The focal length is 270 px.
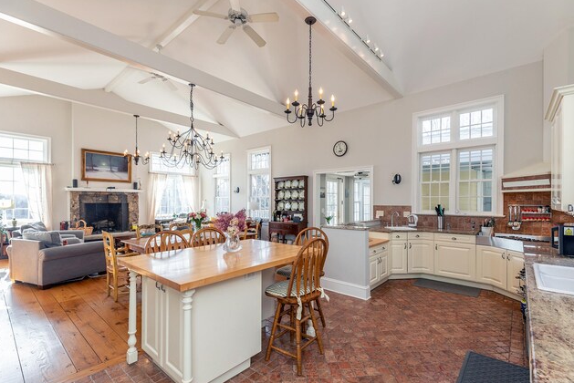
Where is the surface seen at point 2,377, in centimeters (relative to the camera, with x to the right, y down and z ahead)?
(-229, 149, 220)

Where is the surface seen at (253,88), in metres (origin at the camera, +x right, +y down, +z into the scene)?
(-0.79, -2.39, 6.36)

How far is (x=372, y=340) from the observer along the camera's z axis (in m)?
2.74

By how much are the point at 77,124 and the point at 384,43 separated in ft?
27.0

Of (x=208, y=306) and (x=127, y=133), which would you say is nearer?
(x=208, y=306)

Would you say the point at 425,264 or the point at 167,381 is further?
the point at 425,264

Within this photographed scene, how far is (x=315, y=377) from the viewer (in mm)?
2177

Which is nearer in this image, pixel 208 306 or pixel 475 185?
pixel 208 306

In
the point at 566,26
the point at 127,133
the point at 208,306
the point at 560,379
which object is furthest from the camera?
the point at 127,133

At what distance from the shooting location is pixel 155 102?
8.01 m

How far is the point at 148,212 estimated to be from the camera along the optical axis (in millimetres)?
9007

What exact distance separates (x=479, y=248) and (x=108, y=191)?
9.23 meters

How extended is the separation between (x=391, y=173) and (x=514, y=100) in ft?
7.04

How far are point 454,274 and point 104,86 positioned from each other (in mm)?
9255

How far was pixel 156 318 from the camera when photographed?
2.24 metres

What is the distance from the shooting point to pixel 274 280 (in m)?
3.18

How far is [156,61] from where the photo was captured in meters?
4.16

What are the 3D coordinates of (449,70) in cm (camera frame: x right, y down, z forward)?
(277, -207, 468)

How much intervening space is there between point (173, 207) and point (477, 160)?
8.96m

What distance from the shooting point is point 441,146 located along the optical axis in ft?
16.1

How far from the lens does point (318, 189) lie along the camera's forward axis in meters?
6.74

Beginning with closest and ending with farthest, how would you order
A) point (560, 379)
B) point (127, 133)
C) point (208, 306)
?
point (560, 379) < point (208, 306) < point (127, 133)

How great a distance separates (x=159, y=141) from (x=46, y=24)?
6642 millimetres
